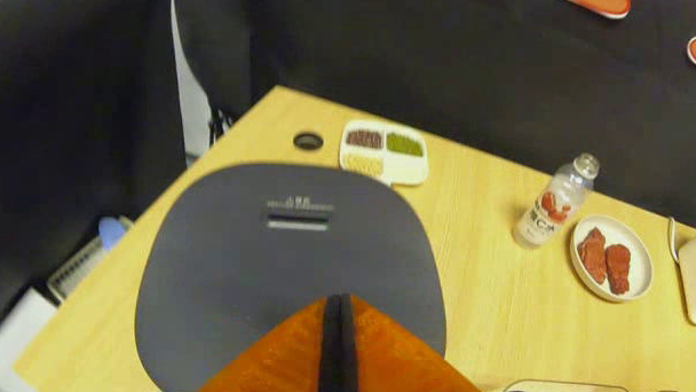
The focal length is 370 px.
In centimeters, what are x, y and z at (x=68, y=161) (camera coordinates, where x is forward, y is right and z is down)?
(74.5, -72.2, -7.8)

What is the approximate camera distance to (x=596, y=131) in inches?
24.09

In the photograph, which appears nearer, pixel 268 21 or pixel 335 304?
pixel 335 304

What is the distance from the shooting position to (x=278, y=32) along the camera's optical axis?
82.3 centimetres

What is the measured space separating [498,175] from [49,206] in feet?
3.595

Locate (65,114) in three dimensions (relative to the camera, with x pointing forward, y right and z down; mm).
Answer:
(662, -670, -198)

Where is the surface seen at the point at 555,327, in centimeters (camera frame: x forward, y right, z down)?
(44.5, 30.2, 22.6)

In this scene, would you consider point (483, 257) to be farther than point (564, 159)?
No

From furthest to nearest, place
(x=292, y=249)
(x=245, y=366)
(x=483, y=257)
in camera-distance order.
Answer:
(x=483, y=257)
(x=292, y=249)
(x=245, y=366)

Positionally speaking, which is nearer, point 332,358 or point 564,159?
point 332,358

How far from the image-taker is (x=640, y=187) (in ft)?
2.087

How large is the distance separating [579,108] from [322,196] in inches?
25.46

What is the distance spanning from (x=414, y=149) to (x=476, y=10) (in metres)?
0.326

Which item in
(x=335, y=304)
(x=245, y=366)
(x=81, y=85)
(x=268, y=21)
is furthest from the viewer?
(x=268, y=21)

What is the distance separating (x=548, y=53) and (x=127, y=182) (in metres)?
1.254

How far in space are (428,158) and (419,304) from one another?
570 millimetres

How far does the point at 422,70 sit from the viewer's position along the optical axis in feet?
2.321

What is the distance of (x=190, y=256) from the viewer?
0.160 m

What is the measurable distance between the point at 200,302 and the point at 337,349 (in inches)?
2.85

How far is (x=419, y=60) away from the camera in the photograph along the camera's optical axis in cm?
69.4

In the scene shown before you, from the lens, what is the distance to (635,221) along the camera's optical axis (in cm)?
65.1

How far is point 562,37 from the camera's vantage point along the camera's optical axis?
0.519 m

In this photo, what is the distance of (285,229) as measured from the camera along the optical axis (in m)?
0.180
